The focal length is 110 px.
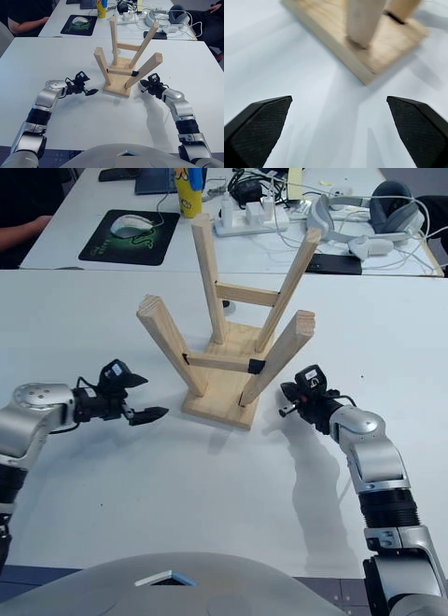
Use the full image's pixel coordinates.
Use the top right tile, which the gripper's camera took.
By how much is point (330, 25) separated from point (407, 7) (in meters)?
0.106

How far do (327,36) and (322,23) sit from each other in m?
0.020

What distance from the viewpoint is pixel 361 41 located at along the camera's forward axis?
0.424 feet

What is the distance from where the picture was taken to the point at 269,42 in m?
0.168

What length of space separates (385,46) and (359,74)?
0.157 feet

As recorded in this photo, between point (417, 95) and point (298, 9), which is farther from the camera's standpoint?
point (298, 9)

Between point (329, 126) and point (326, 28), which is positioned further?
point (326, 28)

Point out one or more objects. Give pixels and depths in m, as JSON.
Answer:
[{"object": "seat board", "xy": [328, 38], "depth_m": 0.154}]

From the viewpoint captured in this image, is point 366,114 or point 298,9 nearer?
point 366,114

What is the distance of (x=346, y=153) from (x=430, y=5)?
0.382 meters

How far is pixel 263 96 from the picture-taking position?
5.13 inches

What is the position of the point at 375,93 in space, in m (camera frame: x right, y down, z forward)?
(0.050, 0.002, 0.141)

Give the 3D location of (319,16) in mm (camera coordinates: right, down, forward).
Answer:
(-28, -114, 160)

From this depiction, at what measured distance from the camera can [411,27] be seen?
15.9cm

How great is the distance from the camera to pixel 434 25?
0.709 feet

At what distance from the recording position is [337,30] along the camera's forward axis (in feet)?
0.485

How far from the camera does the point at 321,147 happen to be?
110 millimetres

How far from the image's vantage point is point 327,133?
0.117 m
